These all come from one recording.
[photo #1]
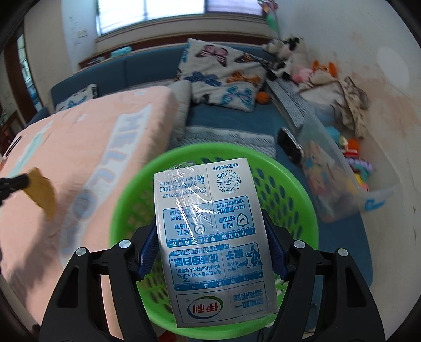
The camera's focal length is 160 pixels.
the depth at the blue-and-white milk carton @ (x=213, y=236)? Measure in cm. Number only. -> 8.4
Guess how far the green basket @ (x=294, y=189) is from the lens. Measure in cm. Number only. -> 20.9
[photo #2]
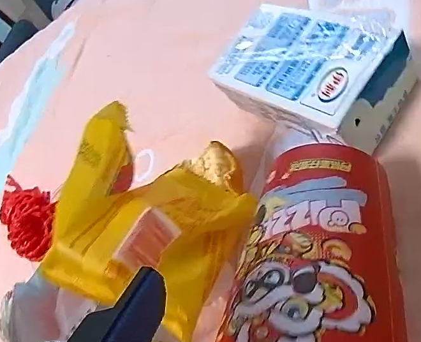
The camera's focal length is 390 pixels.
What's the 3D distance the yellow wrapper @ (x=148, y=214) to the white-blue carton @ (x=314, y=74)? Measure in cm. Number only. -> 10.5
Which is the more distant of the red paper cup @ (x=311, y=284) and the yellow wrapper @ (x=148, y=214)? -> yellow wrapper
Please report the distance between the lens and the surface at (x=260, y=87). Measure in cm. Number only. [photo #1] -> 96.9
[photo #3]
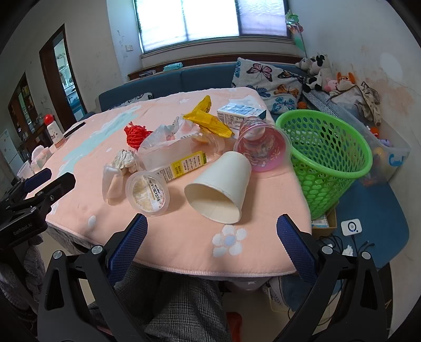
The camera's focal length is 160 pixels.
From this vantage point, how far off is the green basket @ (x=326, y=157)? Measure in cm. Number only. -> 43.8
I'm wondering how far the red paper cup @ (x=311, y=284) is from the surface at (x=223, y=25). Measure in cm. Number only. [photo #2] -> 27.2
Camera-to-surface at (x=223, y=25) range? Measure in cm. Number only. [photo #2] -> 33.1
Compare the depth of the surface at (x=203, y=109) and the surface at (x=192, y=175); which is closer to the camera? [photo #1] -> surface at (x=192, y=175)
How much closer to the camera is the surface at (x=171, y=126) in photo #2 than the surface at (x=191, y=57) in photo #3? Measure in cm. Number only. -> 125.4
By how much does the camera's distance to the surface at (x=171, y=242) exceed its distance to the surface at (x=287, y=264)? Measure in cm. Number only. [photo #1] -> 2.0
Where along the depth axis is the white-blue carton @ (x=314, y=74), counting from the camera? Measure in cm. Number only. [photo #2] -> 18.7
